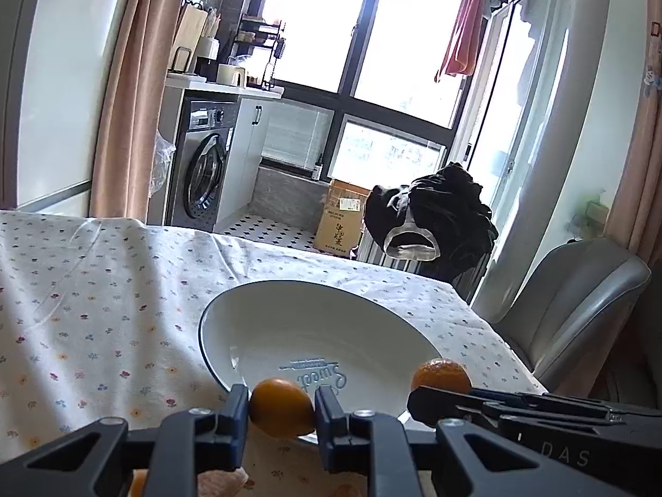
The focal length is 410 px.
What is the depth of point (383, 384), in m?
0.334
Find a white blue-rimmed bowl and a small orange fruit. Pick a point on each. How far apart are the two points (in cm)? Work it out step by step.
White blue-rimmed bowl: pixel (310, 335), depth ≈ 36.9 cm
Small orange fruit: pixel (280, 406), depth ≈ 13.6 cm
Offset in the image plane ≈ 2.6 cm
Depth offset = 36.9 - 13.6 = 23.3 cm
Total distance = sqrt(offset in the image plane^2 + depth offset^2) = sqrt(2.6^2 + 23.3^2) = 23.4 cm
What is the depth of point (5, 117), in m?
0.713
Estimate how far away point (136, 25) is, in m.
0.930
